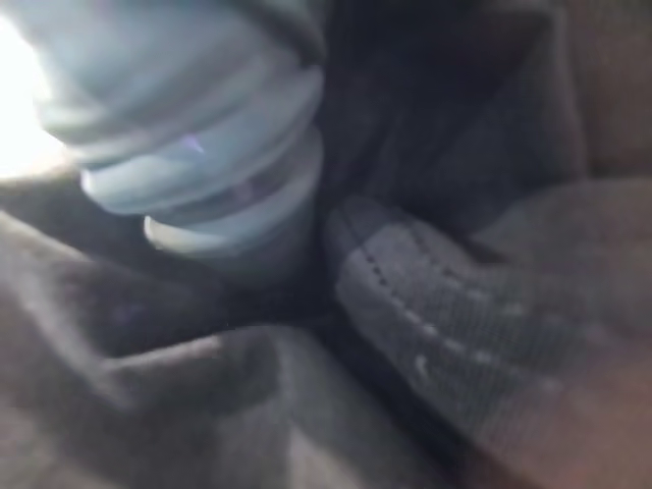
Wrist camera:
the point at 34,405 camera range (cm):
5.2
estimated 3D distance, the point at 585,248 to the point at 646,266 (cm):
0.9
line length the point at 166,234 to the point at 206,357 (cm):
2.4
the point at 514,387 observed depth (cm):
4.7
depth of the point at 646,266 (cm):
4.8
